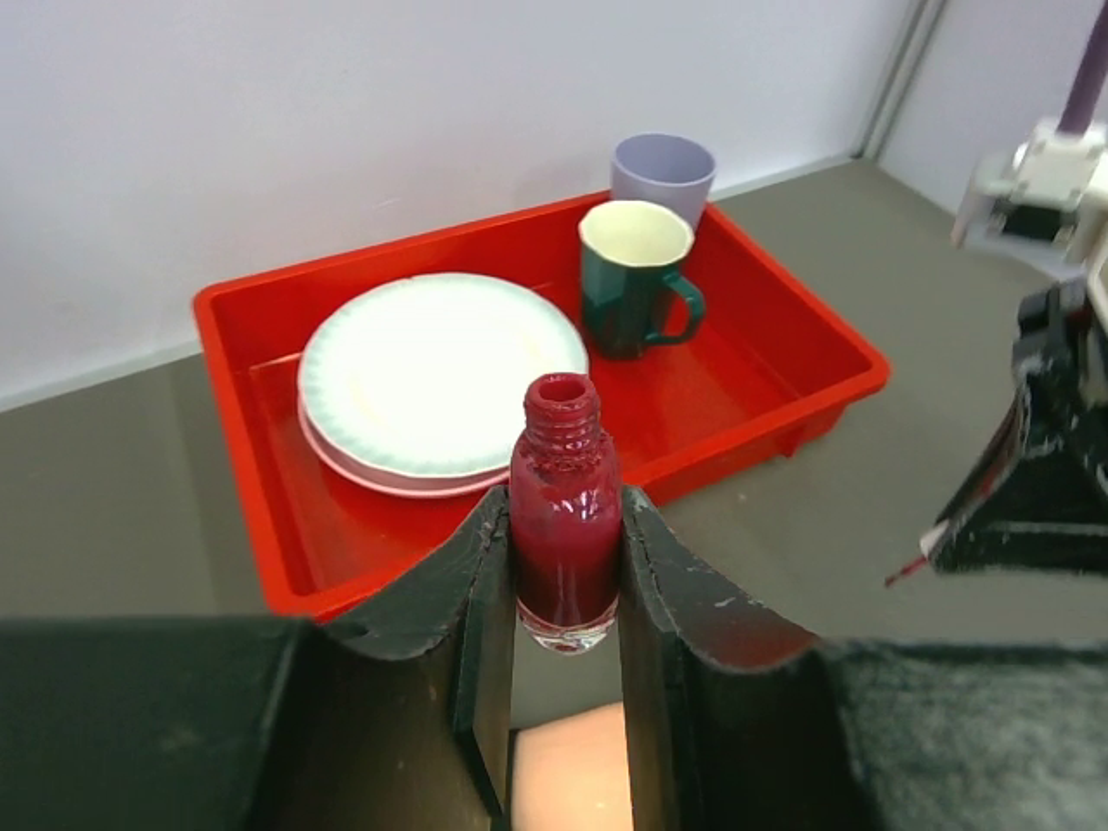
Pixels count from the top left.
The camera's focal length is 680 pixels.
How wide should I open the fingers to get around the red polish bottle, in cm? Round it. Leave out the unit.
2
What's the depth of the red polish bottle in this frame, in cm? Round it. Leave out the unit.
11
